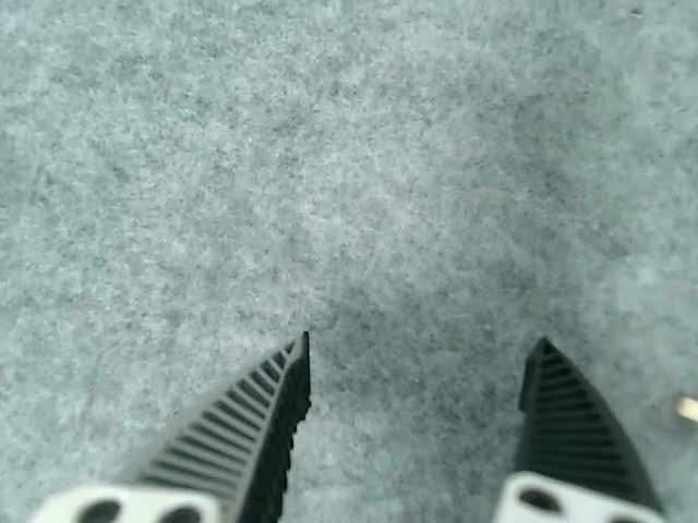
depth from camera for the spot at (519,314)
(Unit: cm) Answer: 14.7
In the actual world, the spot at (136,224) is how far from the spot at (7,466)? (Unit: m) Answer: 0.079
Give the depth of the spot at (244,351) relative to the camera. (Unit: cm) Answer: 14.5
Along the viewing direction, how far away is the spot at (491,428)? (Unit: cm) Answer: 14.3
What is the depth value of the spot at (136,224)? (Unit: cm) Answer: 14.9
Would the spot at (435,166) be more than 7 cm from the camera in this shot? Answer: Yes.
